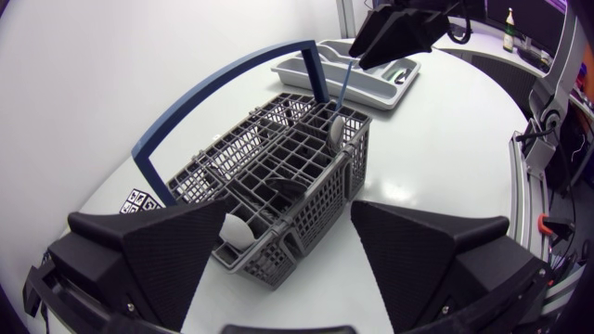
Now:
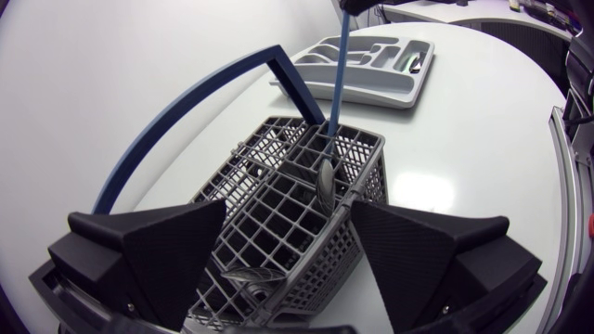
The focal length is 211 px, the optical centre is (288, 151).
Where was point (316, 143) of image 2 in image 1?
[322, 114]
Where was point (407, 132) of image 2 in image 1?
[386, 128]
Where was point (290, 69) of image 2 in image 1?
[316, 58]
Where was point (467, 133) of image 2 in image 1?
[434, 136]
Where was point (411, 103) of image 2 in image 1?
[392, 106]
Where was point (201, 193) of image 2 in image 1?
[222, 140]
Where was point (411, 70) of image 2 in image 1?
[396, 81]
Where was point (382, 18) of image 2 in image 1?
hidden
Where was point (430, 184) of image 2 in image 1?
[399, 167]
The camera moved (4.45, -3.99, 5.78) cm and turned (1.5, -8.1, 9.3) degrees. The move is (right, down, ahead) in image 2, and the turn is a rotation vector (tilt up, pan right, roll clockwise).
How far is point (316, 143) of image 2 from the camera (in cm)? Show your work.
Same point in image 1: (322, 114)
Lens distortion: small
Without the rotation = (322, 114) rotated by (-1.5, 8.1, -9.3) degrees = (347, 111)
Shift in y = 111 - 143 = -32 px
Pixels from centre = 111 - 151 = -40 px
Depth = (focal length × move down - pixels from centre × move ahead) / shift = (211 × (-3.99) - (-40) × 5.78) / (-32) = (-841.89 - (-231.2)) / (-32) = -610.69 / (-32) = 19.1 cm
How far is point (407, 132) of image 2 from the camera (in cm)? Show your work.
Same point in image 1: (386, 128)
Lens distortion: too large to triangulate
Estimated depth ≈ 29.1 cm
